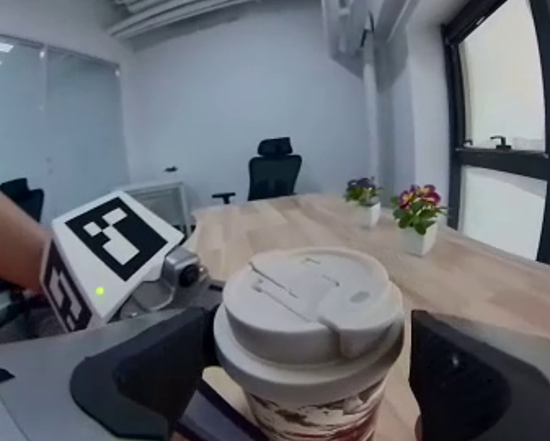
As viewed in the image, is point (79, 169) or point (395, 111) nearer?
point (395, 111)

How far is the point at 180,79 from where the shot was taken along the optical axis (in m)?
2.75

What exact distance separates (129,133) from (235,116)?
163.0 centimetres

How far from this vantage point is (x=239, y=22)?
7.853 feet

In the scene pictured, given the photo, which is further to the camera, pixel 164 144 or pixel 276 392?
pixel 164 144

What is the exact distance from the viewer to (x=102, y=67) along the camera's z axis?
246.4 cm

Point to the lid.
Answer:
[309,304]

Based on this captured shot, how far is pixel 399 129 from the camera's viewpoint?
1.82 metres

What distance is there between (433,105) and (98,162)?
347.0 centimetres

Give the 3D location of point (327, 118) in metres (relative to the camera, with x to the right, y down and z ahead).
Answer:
(0.565, -1.117, 2.504)

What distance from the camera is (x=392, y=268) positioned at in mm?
459

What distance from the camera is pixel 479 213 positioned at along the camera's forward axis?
1.22 m

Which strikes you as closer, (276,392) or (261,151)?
(276,392)

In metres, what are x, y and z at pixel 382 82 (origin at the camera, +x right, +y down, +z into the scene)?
(1.014, -1.304, 1.979)

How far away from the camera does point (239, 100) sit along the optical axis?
2.66 meters

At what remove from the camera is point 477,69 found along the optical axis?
97.9 centimetres

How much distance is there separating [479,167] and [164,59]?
3604 mm

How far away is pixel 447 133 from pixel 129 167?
3.72 m
